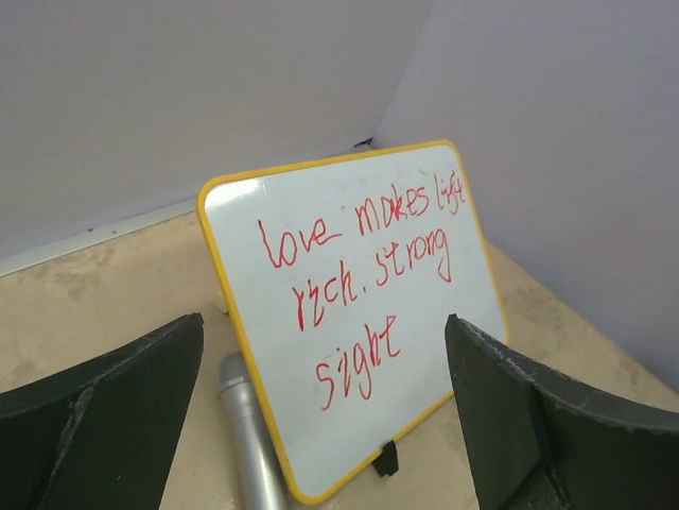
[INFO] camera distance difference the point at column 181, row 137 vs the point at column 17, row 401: 16 inches
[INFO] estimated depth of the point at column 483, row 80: 27 inches
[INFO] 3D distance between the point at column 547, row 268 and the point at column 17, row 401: 31 inches
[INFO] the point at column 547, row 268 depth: 29 inches
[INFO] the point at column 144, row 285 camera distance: 17 inches
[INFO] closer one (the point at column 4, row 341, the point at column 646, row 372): The point at column 4, row 341
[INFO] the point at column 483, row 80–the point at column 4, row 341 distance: 29 inches
